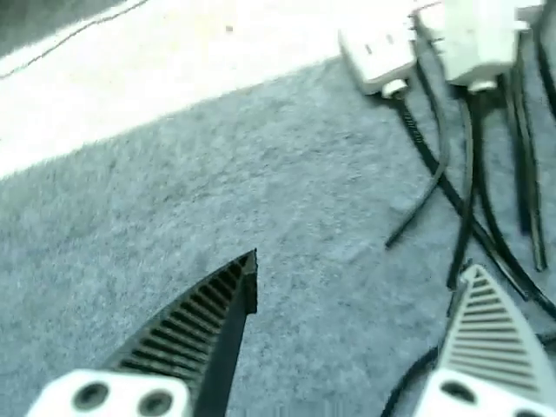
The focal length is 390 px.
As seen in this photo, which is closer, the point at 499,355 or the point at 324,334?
the point at 499,355

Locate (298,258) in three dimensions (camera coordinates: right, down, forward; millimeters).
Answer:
(11, 27, 217)

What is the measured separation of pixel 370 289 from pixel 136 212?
0.147 meters

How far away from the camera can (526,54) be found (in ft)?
0.697

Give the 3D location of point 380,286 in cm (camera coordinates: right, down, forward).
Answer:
(5.4, 4.1, 20.6)

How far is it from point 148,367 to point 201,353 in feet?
0.037

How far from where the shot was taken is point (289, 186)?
0.742 feet

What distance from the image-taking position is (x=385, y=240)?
0.209 meters

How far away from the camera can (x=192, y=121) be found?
0.813 feet

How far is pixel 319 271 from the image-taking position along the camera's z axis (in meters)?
0.214

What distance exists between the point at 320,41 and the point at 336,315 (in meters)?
0.162

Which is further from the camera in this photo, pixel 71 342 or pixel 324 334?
pixel 71 342

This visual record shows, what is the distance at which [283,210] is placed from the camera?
224 millimetres

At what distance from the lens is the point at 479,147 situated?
0.204 m

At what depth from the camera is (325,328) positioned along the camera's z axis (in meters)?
0.208

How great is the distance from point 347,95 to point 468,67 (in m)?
0.064

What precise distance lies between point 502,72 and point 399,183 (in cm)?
8.0

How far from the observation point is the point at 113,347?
23.2 cm

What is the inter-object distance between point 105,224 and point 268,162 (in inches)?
4.34

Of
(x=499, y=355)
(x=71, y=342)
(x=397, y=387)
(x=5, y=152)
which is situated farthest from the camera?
(x=5, y=152)

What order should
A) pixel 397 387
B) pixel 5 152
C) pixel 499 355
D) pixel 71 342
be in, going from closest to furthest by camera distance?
1. pixel 499 355
2. pixel 397 387
3. pixel 71 342
4. pixel 5 152

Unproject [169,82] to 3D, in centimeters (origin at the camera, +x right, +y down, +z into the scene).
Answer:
(-7.1, -8.2, 25.7)
